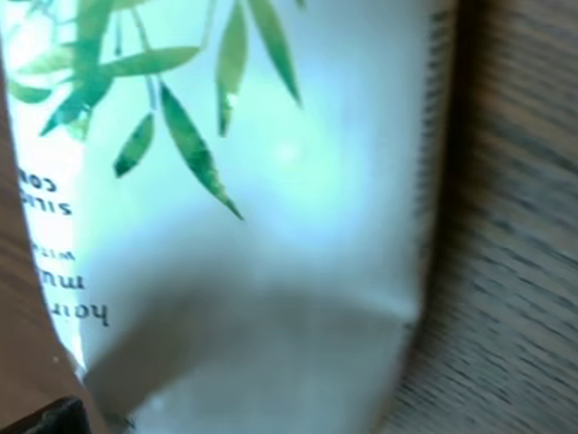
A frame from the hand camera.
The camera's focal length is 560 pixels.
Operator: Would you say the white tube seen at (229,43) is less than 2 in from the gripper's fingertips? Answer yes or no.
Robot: no
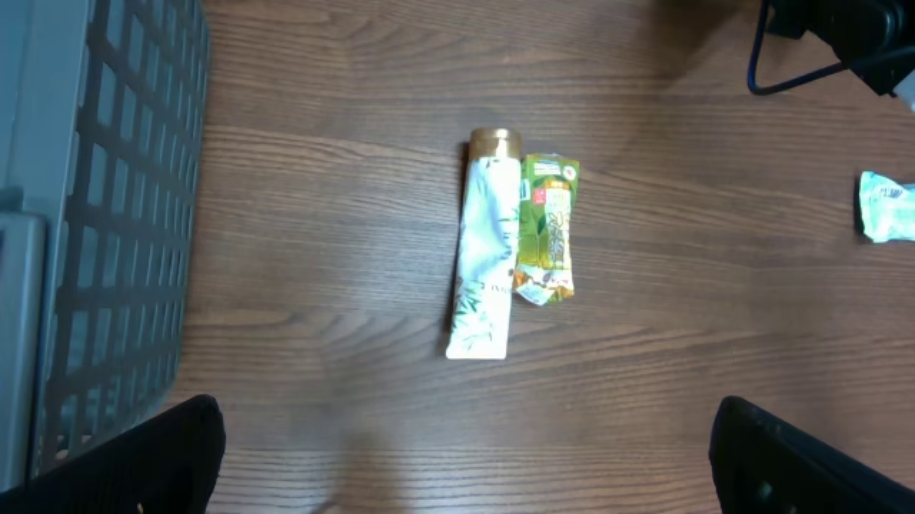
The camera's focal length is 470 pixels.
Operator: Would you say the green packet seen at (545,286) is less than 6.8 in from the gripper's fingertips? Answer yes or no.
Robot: no
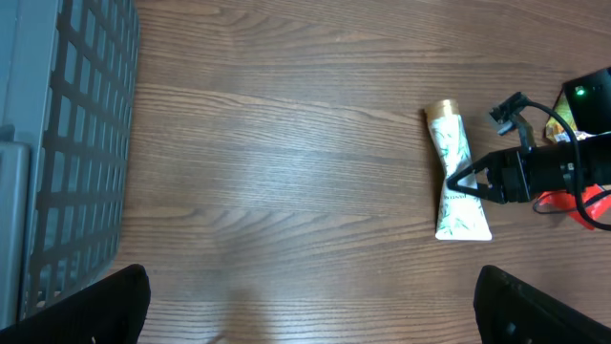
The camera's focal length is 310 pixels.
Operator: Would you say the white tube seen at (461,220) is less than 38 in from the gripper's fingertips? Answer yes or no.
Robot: yes
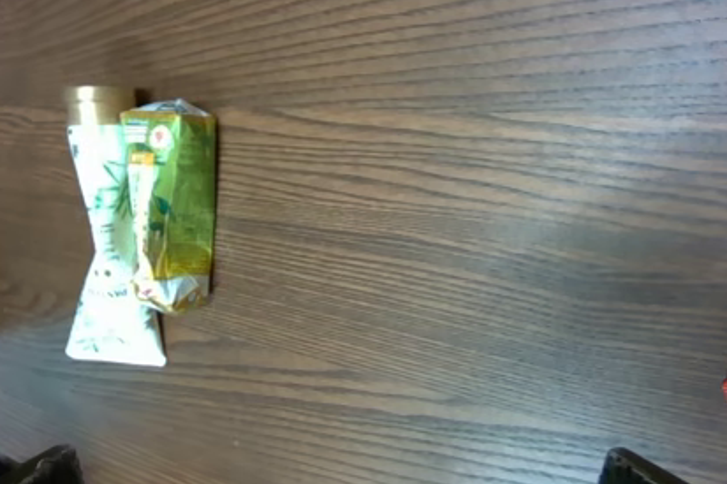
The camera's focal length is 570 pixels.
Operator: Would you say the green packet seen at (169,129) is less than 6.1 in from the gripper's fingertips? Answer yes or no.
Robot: no
